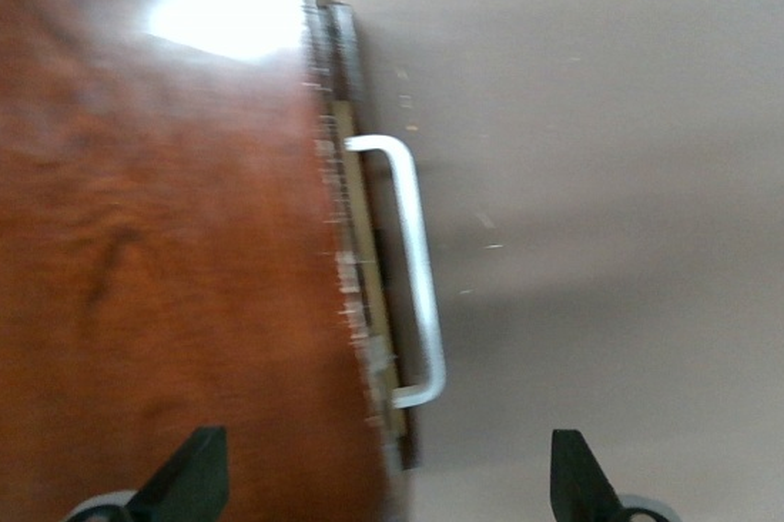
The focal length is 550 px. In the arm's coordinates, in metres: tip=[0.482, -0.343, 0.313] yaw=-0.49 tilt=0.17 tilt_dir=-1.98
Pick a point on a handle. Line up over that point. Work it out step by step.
Handle: at (406, 397)
Going straight down, the gripper lands at: (406, 213)
Error right in the image ≈ -0.001 m
Error up in the image ≈ -0.085 m
Image right, in the arm's axes = (cos(yaw), sin(yaw)) = (cos(-0.49), sin(-0.49)) = (0.882, -0.471)
Image up, in the arm's axes = (-sin(yaw), cos(yaw)) = (0.471, 0.882)
Move = error right × image right + error up × image up = -0.001 × (0.882, -0.471) + (-0.085) × (0.471, 0.882) = (-0.041, -0.074) m
Goal = tip + move = (0.482, -0.343) + (-0.041, -0.074) = (0.441, -0.417) m
Length of the move = √((-0.041)² + (-0.074)²) = 0.085 m
Lined up already (within 0.02 m)? 0.085 ≥ 0.02, so no
